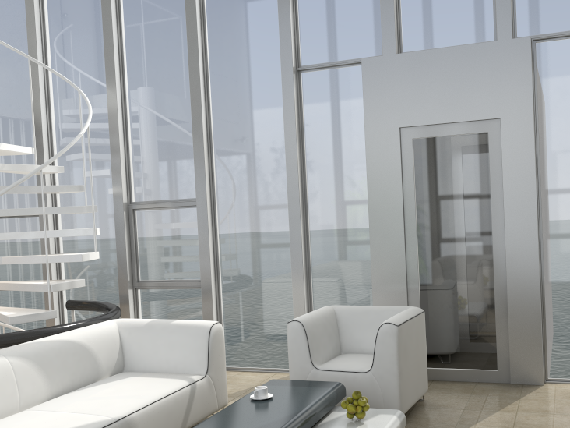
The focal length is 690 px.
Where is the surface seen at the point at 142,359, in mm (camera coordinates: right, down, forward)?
(-1011, 1037, 4912)

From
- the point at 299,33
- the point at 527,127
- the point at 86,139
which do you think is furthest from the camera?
the point at 86,139

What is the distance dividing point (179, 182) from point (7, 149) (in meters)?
1.56

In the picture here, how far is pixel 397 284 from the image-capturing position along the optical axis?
5722 mm

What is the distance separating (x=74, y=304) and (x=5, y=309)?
1.25 meters

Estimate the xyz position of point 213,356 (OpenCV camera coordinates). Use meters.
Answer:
(-0.49, 0.99, 4.77)

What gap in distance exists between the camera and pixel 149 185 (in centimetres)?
675

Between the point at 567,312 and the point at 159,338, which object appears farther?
the point at 567,312

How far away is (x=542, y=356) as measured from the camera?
5.29m

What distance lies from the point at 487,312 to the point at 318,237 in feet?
5.18

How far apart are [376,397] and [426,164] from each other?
2.06 m

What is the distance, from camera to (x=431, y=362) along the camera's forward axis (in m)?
5.66

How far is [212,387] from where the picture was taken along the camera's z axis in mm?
4732

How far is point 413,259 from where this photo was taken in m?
5.69

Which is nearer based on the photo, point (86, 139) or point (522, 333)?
point (522, 333)

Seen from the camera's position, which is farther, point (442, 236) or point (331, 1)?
point (331, 1)

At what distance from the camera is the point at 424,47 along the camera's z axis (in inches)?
225

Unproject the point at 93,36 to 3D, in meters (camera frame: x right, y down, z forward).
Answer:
(-1.89, -1.75, 6.96)

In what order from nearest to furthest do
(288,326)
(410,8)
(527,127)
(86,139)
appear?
(288,326)
(527,127)
(410,8)
(86,139)

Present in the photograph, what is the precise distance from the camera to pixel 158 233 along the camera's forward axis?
6723 millimetres

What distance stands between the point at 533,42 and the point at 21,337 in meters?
4.43

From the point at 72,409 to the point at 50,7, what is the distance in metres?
4.68

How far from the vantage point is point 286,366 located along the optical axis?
20.5 ft
